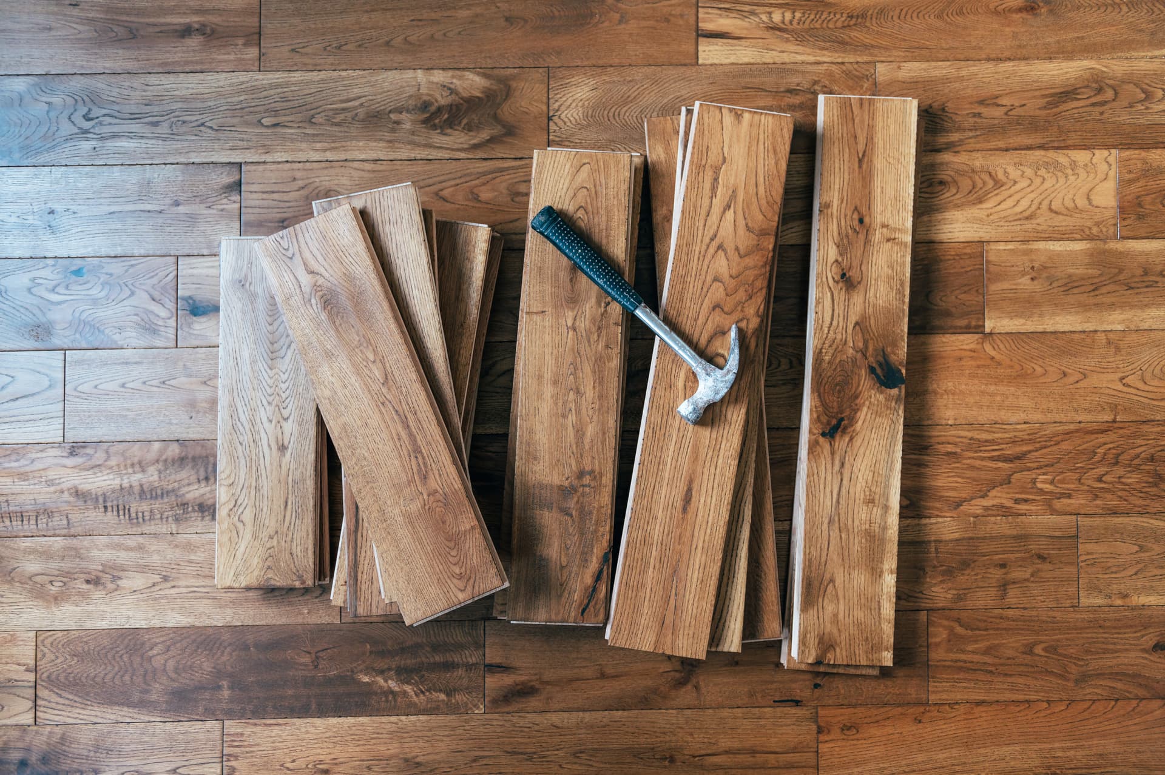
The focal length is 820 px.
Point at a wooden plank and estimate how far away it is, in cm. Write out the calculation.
Pixel: (855, 384)
Opposite edges: (841, 663), (869, 100)
Span in the image = sqrt((869 - 841)^2 + (663 - 100)^2) = 564 px
Actual span: about 73.2 cm
Distance = focal length * actual span / span in the image = 820 * 73.2 / 564 = 106.4 cm
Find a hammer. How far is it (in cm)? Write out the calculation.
Pixel: (642, 312)
Opposite edges: (539, 212), (724, 396)
Span in the image = sqrt((724 - 539)^2 + (396 - 212)^2) = 261 px
Actual span: about 32.0 cm
Distance = focal length * actual span / span in the image = 820 * 32.0 / 261 = 100.5 cm
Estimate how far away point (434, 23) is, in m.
1.145
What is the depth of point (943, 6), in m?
1.156
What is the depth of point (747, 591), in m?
1.097
